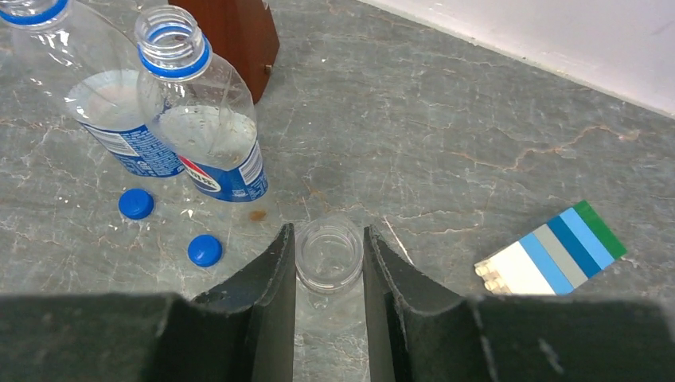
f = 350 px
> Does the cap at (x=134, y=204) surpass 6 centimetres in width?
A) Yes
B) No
B) No
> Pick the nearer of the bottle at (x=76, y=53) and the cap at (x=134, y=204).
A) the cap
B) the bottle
B) the bottle
